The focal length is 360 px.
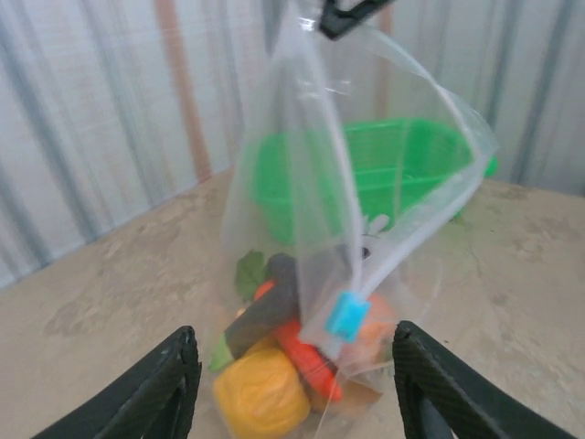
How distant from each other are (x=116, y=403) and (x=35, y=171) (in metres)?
0.603

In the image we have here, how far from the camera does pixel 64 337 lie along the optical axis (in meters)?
0.419

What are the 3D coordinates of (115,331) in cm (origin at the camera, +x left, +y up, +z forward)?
(20.6, -13.6, 42.1)

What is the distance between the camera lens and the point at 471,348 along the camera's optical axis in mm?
364

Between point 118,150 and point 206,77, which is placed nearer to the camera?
point 118,150

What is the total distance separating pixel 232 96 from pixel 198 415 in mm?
661

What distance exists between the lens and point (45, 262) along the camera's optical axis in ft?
1.840

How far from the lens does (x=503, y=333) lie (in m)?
0.377

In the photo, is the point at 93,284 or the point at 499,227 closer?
the point at 93,284

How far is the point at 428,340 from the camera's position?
0.081 m

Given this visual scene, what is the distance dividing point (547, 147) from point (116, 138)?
77.2 cm

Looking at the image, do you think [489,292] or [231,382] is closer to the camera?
[231,382]

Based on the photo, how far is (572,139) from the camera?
0.612m

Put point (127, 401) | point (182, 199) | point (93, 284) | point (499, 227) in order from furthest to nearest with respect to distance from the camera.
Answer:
point (182, 199)
point (499, 227)
point (93, 284)
point (127, 401)

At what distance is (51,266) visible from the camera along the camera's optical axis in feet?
1.776

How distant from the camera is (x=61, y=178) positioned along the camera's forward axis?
568mm

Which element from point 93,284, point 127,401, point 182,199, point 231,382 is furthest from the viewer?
point 182,199

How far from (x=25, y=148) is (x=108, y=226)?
186 mm

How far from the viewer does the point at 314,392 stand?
295 millimetres

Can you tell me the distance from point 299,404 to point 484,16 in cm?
68.2

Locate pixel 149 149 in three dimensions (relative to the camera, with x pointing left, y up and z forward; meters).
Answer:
(0.266, 0.129, 0.678)

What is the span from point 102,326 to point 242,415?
0.839 ft

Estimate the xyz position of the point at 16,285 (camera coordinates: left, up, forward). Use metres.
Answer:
(0.393, -0.099, 0.509)
